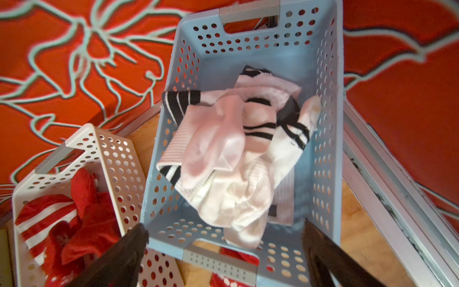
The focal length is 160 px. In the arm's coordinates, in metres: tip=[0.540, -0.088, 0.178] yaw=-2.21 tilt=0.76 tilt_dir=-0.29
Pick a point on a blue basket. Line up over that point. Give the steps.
Blue basket: pixel (297, 49)
Going straight down, the gripper lands at: (250, 209)
Offset right in the image ≈ 0.072 m
Offset up in the image ≈ 0.213 m
Image right, in the arm's axes = (cos(yaw), sin(yaw)) = (cos(-2.21), sin(-2.21)) = (-0.597, -0.803)
Image up, in the arm's axes = (-sin(yaw), cos(yaw)) = (0.803, -0.597)
Move = offset right · image right + offset up · image up = 0.072 · (-0.597, -0.803) + 0.213 · (0.803, -0.597) = (0.128, -0.185) m
New position = tip + move = (0.540, -0.088) + (0.128, -0.185) = (0.668, -0.273) m
Distance to move = √(0.128² + (-0.185)²) = 0.225 m
Lined up before moving (within 0.02 m)? 0.225 ≥ 0.02, so no
